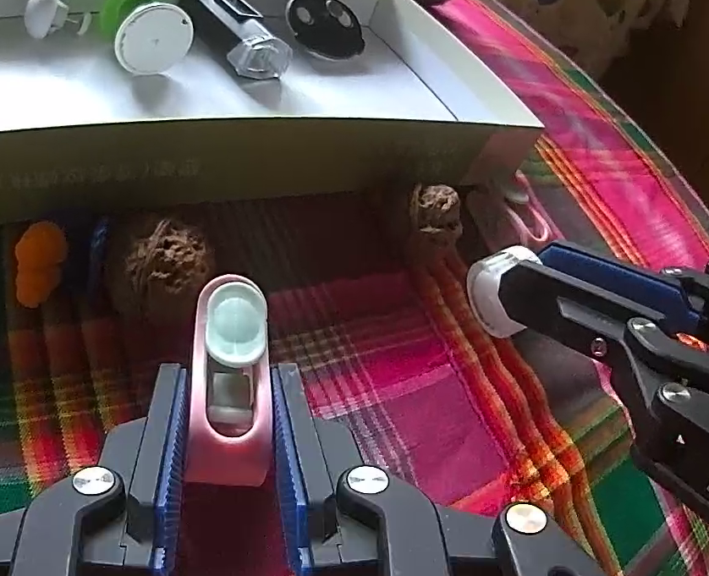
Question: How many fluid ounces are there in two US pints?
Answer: There are 32 US fluid ounces in two US pints.

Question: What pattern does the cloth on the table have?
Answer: The cloth has a plaid pattern of crossing coloured stripes.

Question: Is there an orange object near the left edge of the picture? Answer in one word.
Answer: Yes

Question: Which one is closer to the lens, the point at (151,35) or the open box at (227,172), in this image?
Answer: the open box

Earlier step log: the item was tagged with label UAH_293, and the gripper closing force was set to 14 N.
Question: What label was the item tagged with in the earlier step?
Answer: The item was tagged with the label UAH_293.

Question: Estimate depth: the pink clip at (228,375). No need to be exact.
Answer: 11 cm

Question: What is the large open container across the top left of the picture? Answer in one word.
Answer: Box

